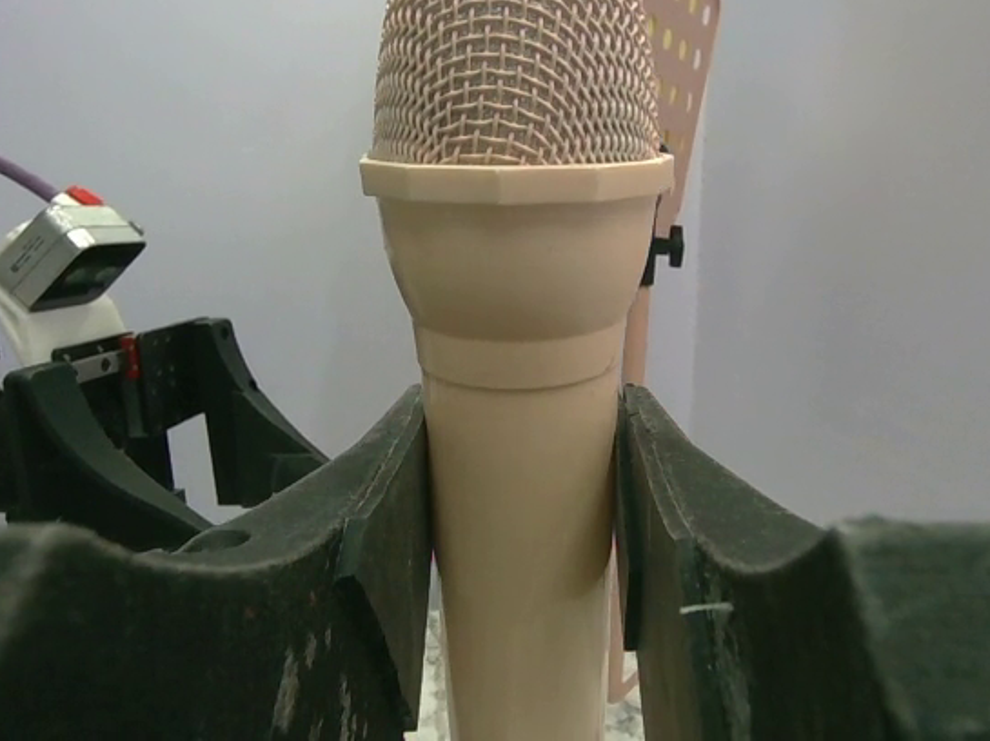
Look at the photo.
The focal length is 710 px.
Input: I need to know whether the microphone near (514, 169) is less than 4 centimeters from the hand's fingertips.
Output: No.
